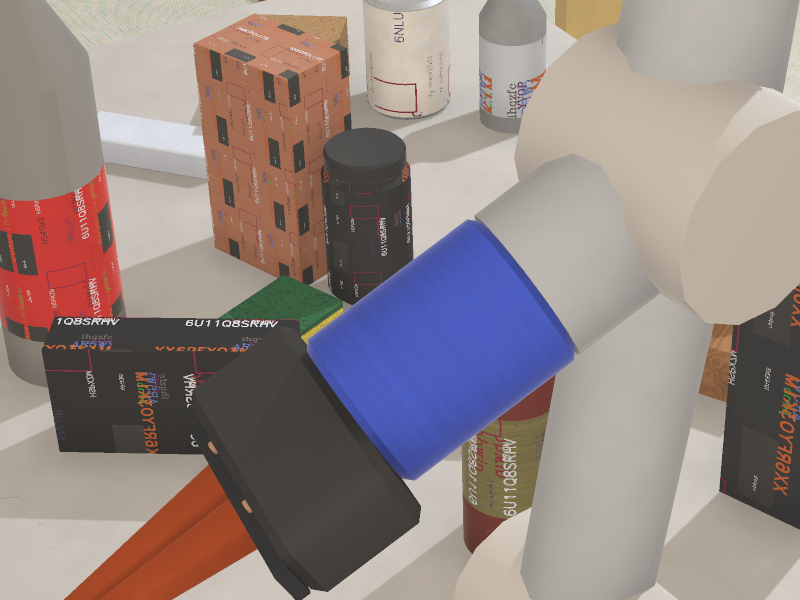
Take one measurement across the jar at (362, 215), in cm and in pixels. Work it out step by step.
Real size ≈ 6.3 cm
Edge pixels: (324, 217), (411, 214)
Apparent size = √((411 − 324)² + (217 − 214)²) = 87 px
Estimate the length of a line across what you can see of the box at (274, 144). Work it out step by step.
Real size ≈ 19.2 cm
Edge pixels: (268, 18), (282, 274)
Apparent size = √((282 − 268)² + (274 − 18)²) = 256 px
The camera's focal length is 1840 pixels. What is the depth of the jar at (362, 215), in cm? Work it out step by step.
Depth = focal length × real size ÷ apparent size = 1840 × 6.3 ÷ 87 = 133.2 cm
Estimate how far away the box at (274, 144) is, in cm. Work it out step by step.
Depth = focal length × real size ÷ apparent size = 1840 × 19.2 ÷ 256 = 138.0 cm
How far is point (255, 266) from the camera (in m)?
1.416
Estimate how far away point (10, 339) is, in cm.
129.3
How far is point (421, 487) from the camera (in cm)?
119.7
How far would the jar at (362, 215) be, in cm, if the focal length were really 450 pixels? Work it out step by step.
Depth = focal length × real size ÷ apparent size = 450 × 6.3 ÷ 87 = 32.6 cm
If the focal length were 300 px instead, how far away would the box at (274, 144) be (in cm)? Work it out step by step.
Depth = focal length × real size ÷ apparent size = 300 × 19.2 ÷ 256 = 22.5 cm
